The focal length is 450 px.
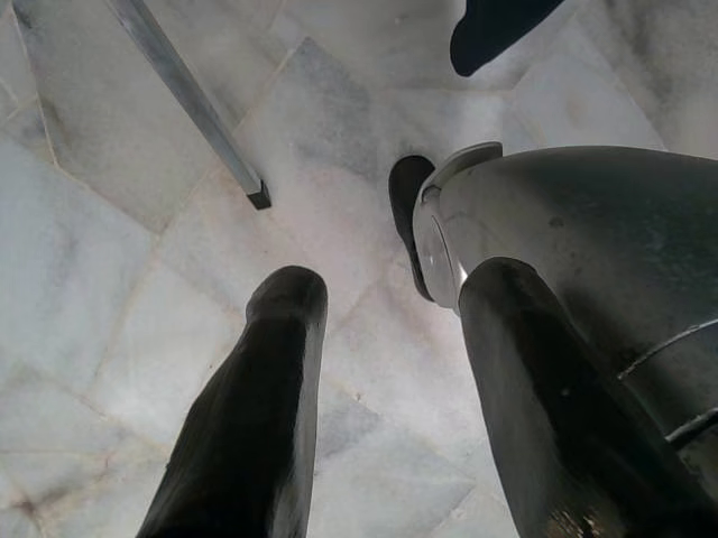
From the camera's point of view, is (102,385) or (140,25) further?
(102,385)

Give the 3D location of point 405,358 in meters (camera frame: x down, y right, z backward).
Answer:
(0.121, 0.067, -0.622)

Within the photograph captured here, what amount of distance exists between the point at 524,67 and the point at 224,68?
1.201 ft

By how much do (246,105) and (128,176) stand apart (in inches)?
7.13

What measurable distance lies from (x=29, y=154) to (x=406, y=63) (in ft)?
1.638

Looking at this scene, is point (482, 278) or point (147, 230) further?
point (147, 230)

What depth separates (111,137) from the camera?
582 millimetres

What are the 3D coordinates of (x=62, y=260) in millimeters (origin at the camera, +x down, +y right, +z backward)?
(-12, -403, -621)

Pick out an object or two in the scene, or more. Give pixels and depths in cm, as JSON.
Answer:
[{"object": "marble floor", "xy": [111, 337], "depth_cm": 63.9}]

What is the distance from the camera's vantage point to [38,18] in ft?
1.819

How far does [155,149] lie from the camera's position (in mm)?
583

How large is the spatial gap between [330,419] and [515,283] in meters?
0.603

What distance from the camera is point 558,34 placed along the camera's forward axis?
0.542 meters

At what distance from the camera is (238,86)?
0.565 metres

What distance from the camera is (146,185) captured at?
59.3 cm

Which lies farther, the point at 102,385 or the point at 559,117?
the point at 102,385

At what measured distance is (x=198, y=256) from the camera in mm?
610

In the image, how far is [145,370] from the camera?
0.645 m
